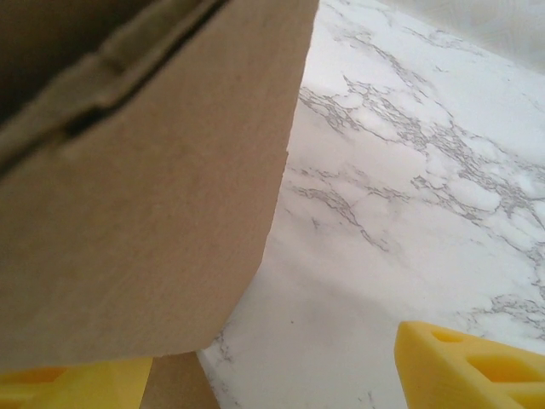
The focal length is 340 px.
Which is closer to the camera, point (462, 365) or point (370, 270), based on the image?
point (462, 365)

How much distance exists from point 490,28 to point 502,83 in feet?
0.249

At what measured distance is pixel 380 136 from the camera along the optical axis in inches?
9.65

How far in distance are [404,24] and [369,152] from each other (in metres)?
0.176

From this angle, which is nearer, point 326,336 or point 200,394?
point 200,394

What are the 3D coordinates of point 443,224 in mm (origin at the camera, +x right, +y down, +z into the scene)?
(112, 11, 218)

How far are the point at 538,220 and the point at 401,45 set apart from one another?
0.611 feet

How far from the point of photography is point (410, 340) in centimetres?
8.4

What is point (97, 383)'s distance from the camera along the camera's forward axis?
0.220ft

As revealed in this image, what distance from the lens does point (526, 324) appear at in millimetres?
195

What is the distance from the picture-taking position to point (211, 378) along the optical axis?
0.501 ft

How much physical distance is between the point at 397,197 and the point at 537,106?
195mm

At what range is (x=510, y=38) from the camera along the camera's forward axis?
0.339 m

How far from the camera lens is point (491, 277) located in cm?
20.6

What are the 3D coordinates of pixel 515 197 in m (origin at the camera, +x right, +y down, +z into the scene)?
(0.177, -0.007, 0.242)

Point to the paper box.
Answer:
(146, 221)

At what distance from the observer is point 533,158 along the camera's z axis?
0.265m

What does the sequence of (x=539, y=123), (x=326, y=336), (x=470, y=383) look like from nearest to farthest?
(x=470, y=383)
(x=326, y=336)
(x=539, y=123)
